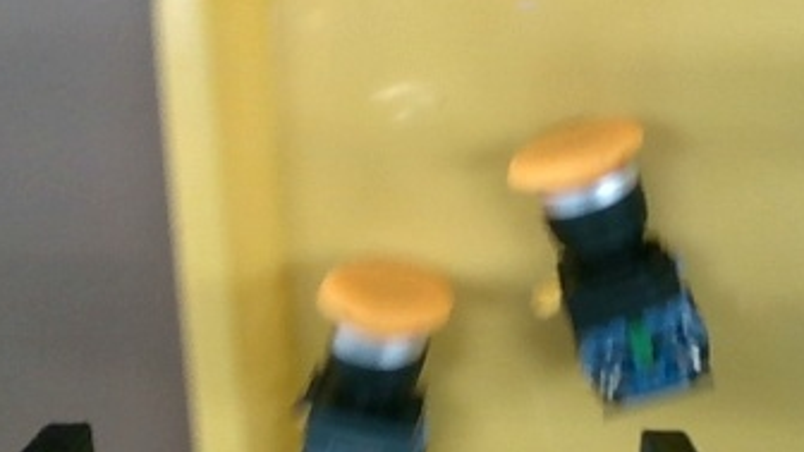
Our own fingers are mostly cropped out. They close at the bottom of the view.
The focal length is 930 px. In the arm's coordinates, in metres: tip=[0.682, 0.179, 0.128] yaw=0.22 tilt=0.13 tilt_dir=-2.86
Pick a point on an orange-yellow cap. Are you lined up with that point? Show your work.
Orange-yellow cap: pixel (386, 300)
Where the gripper would land: (449, 253)
Offset right in the image ≈ -0.016 m
Offset up in the image ≈ -0.009 m
Image right, in the arm's axes = (cos(yaw), sin(yaw)) = (cos(0.22), sin(0.22)) = (0.976, 0.218)
Image up, in the arm's axes = (-sin(yaw), cos(yaw)) = (-0.218, 0.976)
Move = offset right × image right + offset up × image up = -0.016 × (0.976, 0.218) + (-0.009) × (-0.218, 0.976) = (-0.014, -0.012) m
Target = tip + move = (0.682, 0.179) + (-0.014, -0.012) = (0.668, 0.167) m
Length of the move = √((-0.014)² + (-0.012)²) = 0.018 m
Lined up (within 0.02 m)? 0.018 < 0.02, so yes
